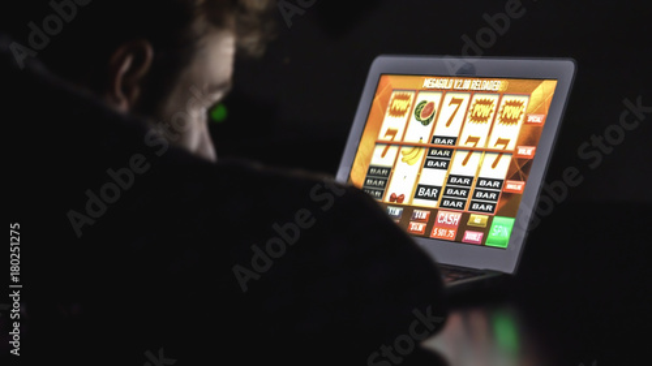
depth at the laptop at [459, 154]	1264 millimetres
